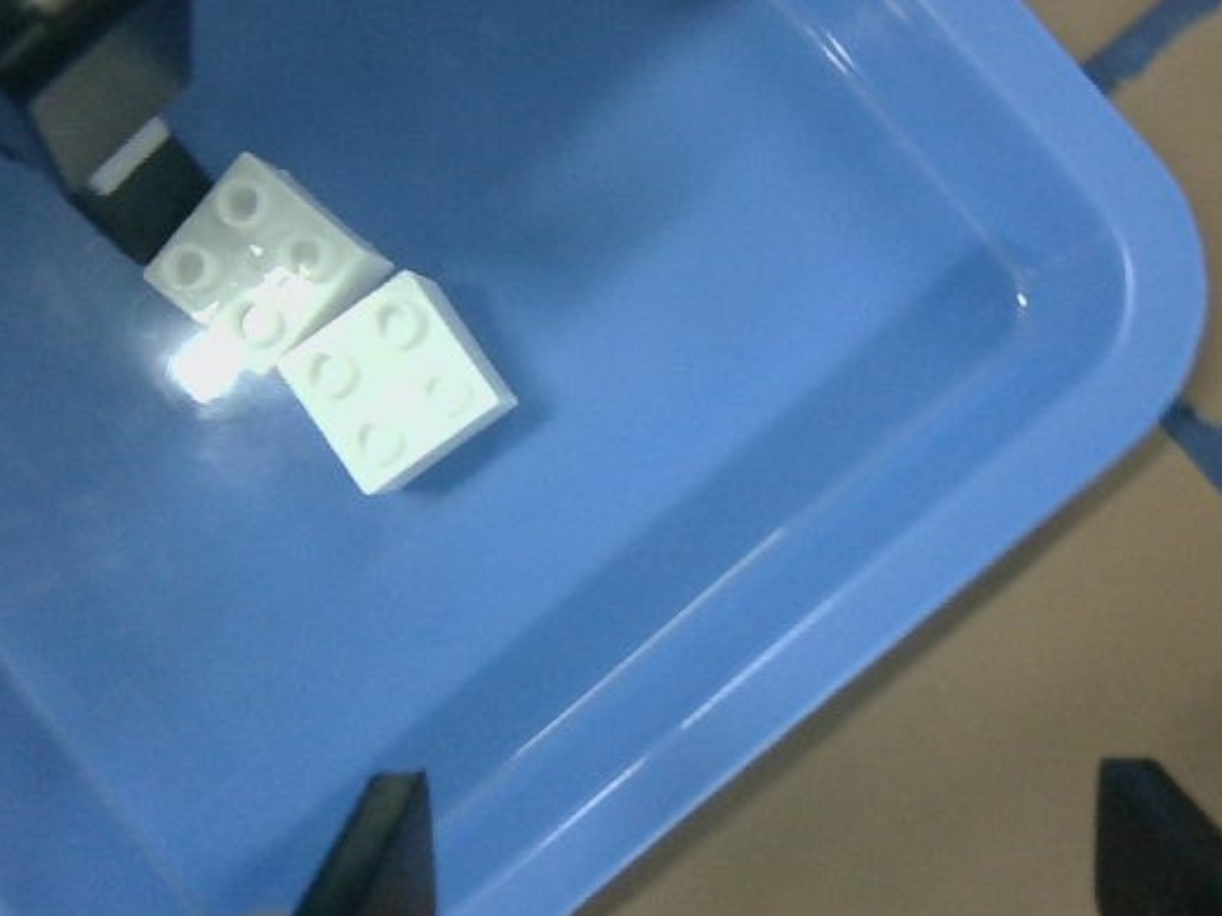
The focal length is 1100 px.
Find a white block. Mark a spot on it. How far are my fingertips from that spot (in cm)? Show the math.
Where the fingertips would meet: pixel (756, 790), depth ≈ 16.0 cm
White block: pixel (396, 382), depth ≈ 20.9 cm
Forward = object depth − fingertip depth = 20.9 − 16.0 = 4.9 cm
Right of the fingertips ≈ -6.5 cm
Down from the fingertips ≈ -6.0 cm
Distance = √(forward² + right² + down²) = √(4.9² + (-6.5)² + (-6.0)²) = 10.1 cm
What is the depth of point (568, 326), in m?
0.226
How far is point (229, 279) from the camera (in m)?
0.210
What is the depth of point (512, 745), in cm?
22.6
